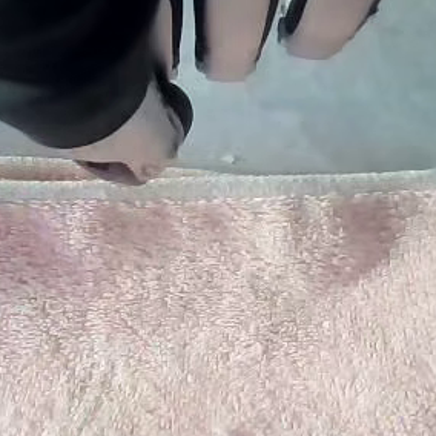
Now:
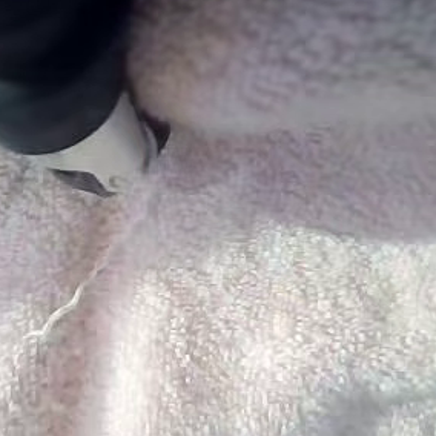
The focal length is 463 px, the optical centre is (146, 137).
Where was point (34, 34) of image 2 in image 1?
on the gripper
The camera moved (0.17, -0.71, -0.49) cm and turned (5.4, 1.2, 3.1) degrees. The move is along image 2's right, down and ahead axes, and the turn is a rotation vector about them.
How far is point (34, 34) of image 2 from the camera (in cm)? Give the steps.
Match in image 1: it moves with the camera, so can't triangulate
Depth ≈ 6.3 cm
